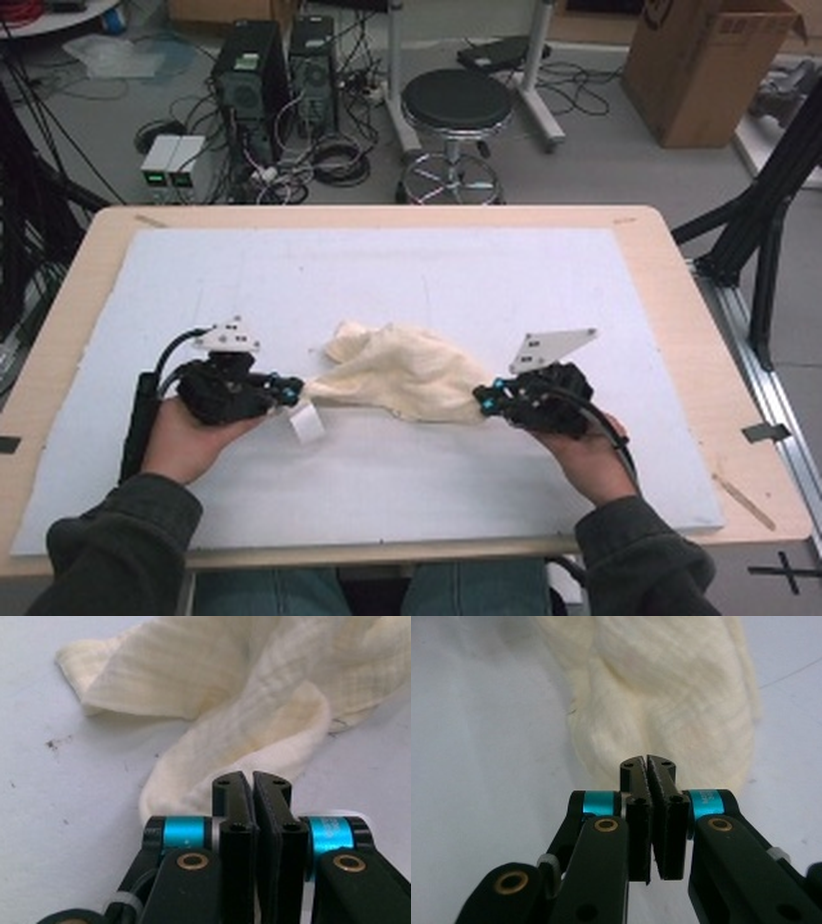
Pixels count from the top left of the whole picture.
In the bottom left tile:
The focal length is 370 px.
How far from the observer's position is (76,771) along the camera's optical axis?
17.7 centimetres

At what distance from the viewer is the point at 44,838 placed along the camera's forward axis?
157 millimetres

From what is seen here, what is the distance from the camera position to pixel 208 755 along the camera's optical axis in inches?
6.82

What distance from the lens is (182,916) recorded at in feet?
0.188

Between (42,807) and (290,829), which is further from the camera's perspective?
(42,807)

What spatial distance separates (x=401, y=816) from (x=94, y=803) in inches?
6.15

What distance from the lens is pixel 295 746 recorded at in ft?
0.557

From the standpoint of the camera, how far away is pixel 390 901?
5.9cm

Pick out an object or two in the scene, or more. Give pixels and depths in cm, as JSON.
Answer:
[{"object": "cloth", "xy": [251, 677], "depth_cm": 17.5}]

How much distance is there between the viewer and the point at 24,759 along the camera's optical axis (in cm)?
17.7

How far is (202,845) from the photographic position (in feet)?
0.274

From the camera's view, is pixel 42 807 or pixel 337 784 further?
pixel 337 784

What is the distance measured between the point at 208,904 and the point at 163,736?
14.4cm

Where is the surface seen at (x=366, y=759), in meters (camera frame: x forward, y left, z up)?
(0.208, -0.092, 0.006)

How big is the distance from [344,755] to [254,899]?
14.6cm

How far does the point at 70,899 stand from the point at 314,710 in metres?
0.142

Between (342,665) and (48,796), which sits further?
(342,665)

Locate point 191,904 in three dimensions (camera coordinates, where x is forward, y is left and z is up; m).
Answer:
(0.060, 0.002, -0.022)
